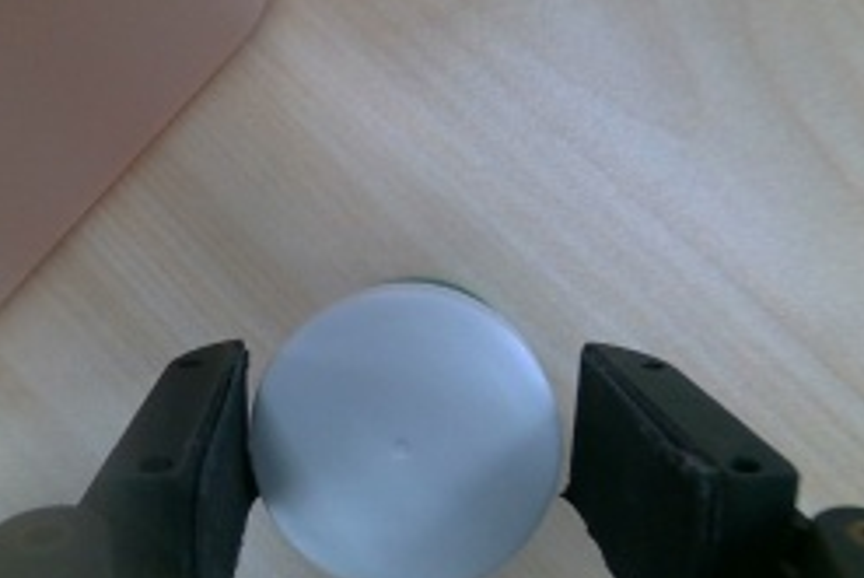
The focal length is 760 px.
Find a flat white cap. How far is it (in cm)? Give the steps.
Position in the image: (407, 439)
Edges: (268, 511), (543, 373)
Size in the image = √((543 − 268)² + (511 − 373)²) = 308 px
True size ≈ 3.4 cm
Depth = focal length × true size ÷ size in the image = 760 × 3.4 ÷ 308 = 8.4 cm
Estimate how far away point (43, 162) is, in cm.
12.0
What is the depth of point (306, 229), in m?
0.151
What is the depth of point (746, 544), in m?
0.069
